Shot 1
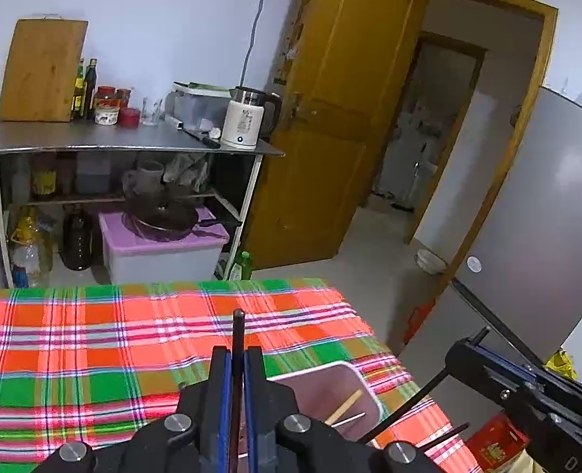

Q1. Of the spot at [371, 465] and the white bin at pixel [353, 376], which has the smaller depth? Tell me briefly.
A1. Going with the spot at [371, 465].

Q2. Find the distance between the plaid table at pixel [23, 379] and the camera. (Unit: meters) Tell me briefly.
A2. I'd say 0.260 m.

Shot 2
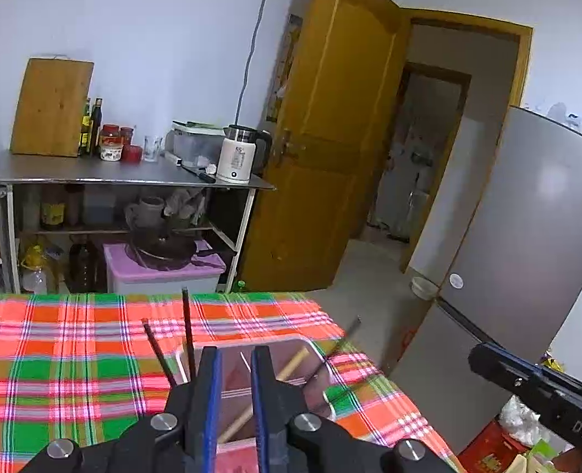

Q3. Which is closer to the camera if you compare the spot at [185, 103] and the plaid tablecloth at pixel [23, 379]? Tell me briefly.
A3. Looks like the plaid tablecloth at pixel [23, 379].

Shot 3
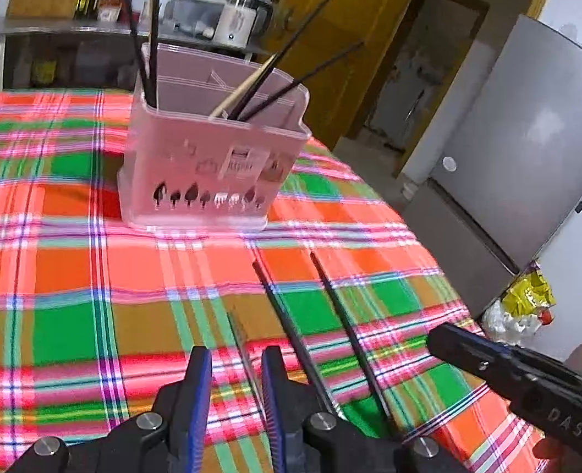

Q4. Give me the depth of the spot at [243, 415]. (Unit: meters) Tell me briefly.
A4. It's roughly 0.187 m from the lens.

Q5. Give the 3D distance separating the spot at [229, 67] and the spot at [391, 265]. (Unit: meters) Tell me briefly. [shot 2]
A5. About 2.383 m, straight-line.

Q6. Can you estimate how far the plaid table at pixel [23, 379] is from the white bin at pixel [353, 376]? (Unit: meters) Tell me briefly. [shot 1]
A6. roughly 0.350 m

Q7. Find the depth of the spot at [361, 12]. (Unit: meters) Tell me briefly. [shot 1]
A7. Looks like 1.361 m.

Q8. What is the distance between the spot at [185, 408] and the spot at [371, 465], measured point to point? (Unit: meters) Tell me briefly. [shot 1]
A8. About 0.052 m.

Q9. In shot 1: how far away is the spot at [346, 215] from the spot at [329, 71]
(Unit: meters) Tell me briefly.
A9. Around 0.970 m.

